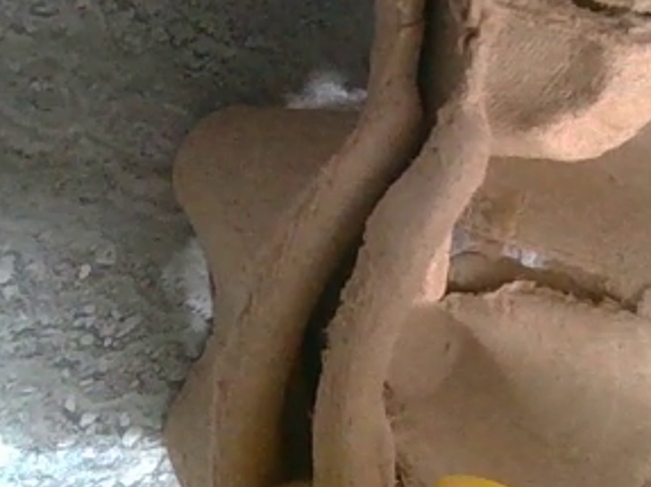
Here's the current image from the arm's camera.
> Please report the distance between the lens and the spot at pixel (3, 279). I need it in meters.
0.111 meters
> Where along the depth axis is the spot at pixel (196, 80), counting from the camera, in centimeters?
11.8 centimeters
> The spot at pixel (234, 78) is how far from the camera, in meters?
0.122 meters
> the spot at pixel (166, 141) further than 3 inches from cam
yes
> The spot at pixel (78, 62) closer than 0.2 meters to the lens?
yes
